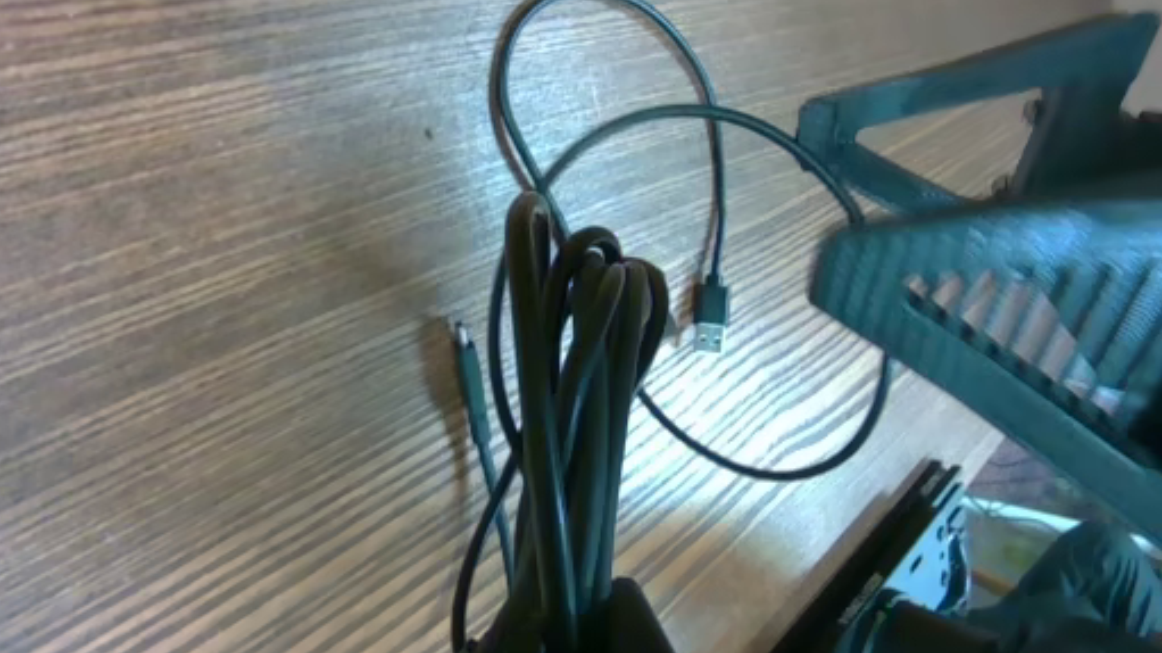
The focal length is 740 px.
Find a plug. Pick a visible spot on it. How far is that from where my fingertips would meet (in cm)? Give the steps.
Where the fingertips would meet: at (576, 614), depth ≈ 9.5 cm
Plug: at (710, 292), depth ≈ 31.5 cm
Ahead = object depth − fingertip depth = 31.5 − 9.5 = 22.0 cm
Right of the fingertips ≈ 5.5 cm
Down from the fingertips ≈ -6.0 cm
Total distance = √(ahead² + right² + down²) = √(22.0² + 5.5² + (-6.0)²) = 23.5 cm
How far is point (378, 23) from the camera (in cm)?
20.7
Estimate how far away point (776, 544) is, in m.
0.39
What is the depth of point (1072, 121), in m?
0.18
